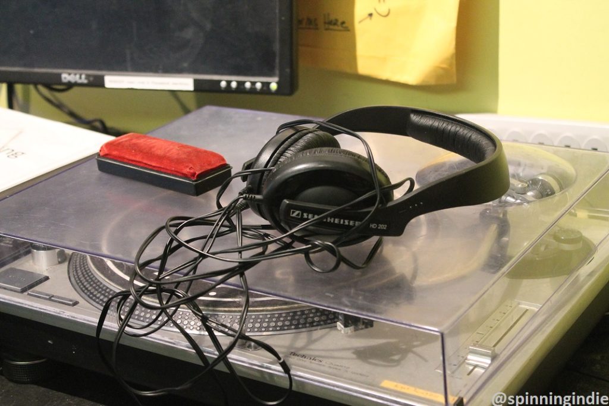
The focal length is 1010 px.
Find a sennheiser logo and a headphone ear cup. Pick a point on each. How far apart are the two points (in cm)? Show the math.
Sennheiser logo: at (325, 220), depth ≈ 68.8 cm
Headphone ear cup: at (320, 182), depth ≈ 68.4 cm
Offset across the image ≈ 2.5 cm
Depth offset = 68.8 - 68.4 = 0.4 cm
Total distance = √(offset across the image² + depth offset²) = √(2.5² + 0.4²) = 2.5 cm
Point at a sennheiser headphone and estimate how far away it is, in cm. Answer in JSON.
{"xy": [351, 177], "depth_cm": 68.1}
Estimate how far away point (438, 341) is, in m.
0.63
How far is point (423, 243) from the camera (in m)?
0.73
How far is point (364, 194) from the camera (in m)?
0.68
